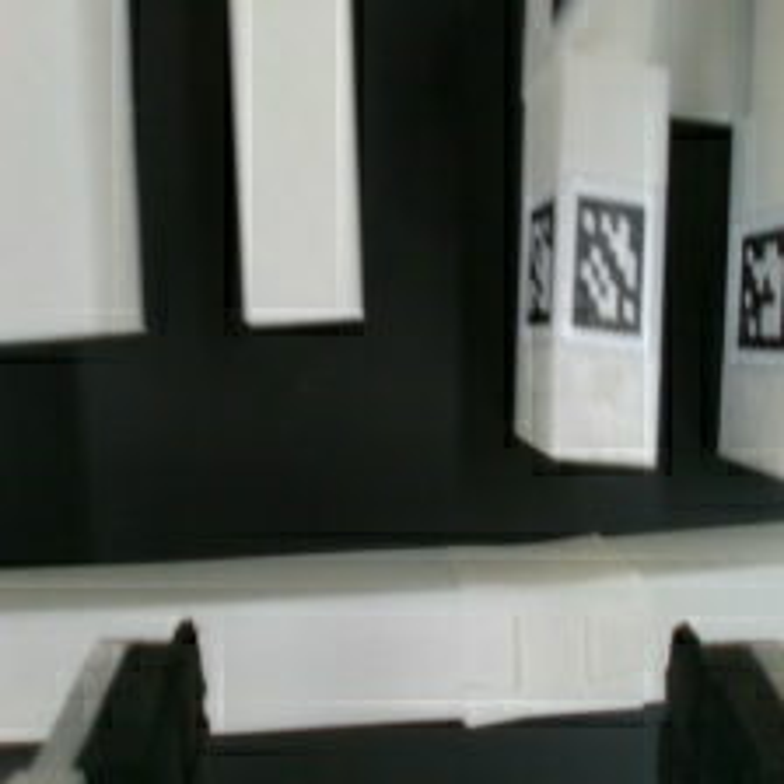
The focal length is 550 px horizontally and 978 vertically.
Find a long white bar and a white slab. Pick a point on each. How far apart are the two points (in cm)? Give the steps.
Long white bar: pixel (470, 635), depth ≈ 15.2 cm
White slab: pixel (295, 96), depth ≈ 14.7 cm
Offset in the image plane ≈ 9.4 cm
Depth offset = 15.2 - 14.7 = 0.5 cm
Straight-line distance = √(offset in the image plane² + depth offset²) = √(9.4² + 0.5²) = 9.4 cm
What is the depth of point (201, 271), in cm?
17.6
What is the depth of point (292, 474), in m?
0.18
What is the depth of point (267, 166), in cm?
14.7
